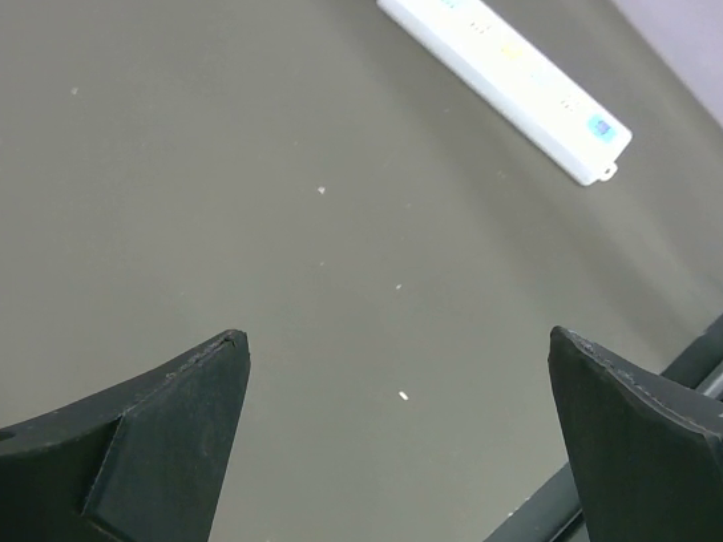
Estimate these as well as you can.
> In this picture, how far from the camera is the surface at 493,130? (in mm) Answer in JSON.
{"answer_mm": 530}
> From where this photo was taken, how far away is the surface at 302,509? (in mm) Answer in JSON.
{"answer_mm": 353}
> Where along the depth axis is the surface at 306,169, counting from the camera? (in mm) Answer in JSON.
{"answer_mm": 460}
